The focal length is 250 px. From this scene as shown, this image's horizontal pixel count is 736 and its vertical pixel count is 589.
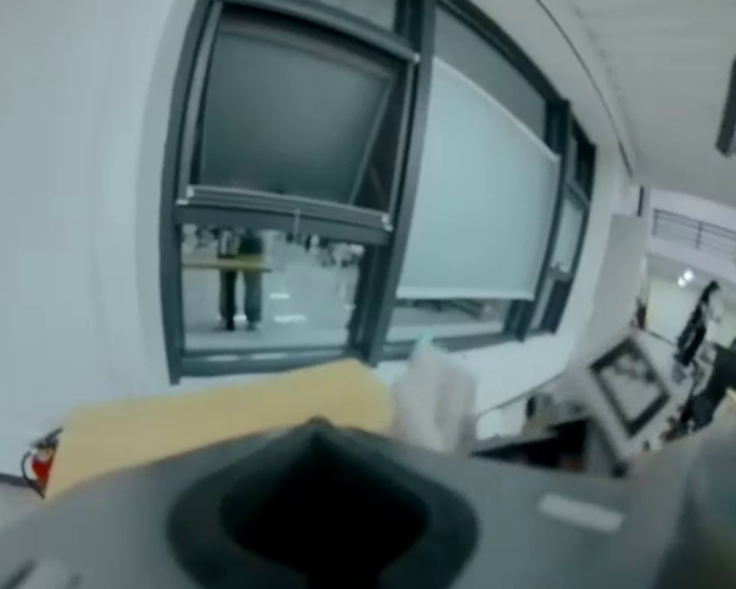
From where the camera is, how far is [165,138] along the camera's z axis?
20.42 inches

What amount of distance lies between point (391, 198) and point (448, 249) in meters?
0.450

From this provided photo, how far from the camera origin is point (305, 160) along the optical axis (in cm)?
101.0

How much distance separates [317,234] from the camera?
2.984 ft

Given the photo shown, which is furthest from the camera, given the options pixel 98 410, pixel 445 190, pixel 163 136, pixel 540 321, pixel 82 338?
pixel 540 321

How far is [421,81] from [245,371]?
4.667ft

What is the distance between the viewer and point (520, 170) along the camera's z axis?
4.865ft

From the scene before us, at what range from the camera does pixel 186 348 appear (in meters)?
0.878

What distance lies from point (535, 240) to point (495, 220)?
0.588 m

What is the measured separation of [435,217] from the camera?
1201mm

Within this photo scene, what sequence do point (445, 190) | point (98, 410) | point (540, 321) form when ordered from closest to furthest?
point (98, 410)
point (445, 190)
point (540, 321)

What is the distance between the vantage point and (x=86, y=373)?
377mm

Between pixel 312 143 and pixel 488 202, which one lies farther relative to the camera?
pixel 488 202

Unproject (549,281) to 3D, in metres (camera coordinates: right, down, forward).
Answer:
(1.618, -0.124, 2.099)

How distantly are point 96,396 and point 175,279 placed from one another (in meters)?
0.455

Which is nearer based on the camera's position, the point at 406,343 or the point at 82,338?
the point at 82,338

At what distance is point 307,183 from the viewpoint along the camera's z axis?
1055 millimetres

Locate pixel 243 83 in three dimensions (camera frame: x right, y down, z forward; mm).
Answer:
(-450, -857, 757)

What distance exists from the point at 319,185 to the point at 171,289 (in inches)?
30.07

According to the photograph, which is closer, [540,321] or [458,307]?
[540,321]

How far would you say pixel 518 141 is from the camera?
1422mm

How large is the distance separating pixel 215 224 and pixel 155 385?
54.1 cm

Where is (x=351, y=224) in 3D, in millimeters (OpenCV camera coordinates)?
(-60, -275, 970)
